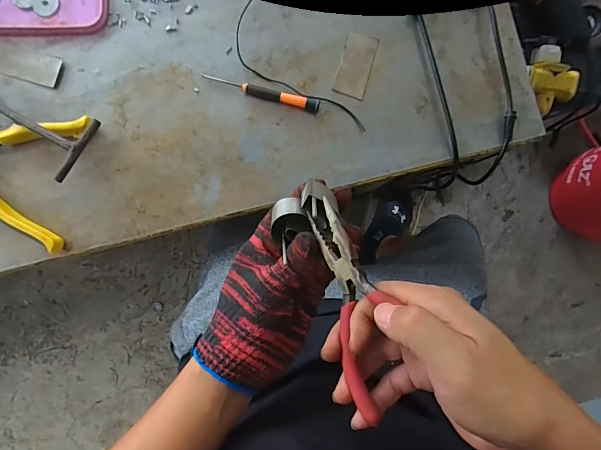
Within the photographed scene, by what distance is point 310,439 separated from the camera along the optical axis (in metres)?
0.286

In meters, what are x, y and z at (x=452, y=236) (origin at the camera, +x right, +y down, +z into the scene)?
(0.253, 0.019, 0.662)

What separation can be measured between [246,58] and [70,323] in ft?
3.474

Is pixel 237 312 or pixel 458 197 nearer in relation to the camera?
pixel 237 312

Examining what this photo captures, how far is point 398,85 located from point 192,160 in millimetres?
274

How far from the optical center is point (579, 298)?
129.5cm

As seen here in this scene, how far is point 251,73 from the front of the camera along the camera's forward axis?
0.488 m

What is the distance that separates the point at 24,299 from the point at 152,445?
114.2 centimetres

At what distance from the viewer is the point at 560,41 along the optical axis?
2.139ft

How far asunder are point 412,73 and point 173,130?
309 millimetres

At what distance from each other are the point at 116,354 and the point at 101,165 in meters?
0.914

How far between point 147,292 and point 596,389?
147.6 centimetres

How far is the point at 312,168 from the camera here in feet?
1.607

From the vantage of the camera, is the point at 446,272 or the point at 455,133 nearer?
the point at 455,133

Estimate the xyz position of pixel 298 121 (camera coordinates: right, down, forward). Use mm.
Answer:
(-2, -129, 493)

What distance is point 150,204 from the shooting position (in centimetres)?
47.6

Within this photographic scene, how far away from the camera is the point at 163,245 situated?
1225 mm

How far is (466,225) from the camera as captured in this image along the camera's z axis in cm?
69.4

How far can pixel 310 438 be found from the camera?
0.287 m

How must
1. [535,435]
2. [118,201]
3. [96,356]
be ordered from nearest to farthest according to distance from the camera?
[535,435]
[118,201]
[96,356]

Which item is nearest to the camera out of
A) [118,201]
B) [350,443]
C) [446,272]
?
[350,443]

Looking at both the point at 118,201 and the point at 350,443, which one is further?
the point at 118,201

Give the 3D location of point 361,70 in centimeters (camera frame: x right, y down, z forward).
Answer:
(7.6, -19.4, 49.9)
